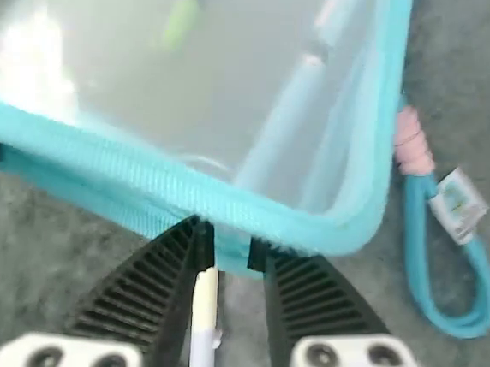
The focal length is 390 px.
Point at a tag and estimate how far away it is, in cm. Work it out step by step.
Pixel: (458, 206)
Edge pixels: (439, 182), (474, 225)
Size in pixels = √((474 - 439)² + (225 - 182)²) = 55 px
Actual size ≈ 2.9 cm
Distance from the camera = focal length × actual size / size in pixels = 390 × 2.9 / 55 = 20.6 cm
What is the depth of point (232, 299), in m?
0.199
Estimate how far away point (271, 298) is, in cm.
9.5
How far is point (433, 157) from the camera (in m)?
0.207
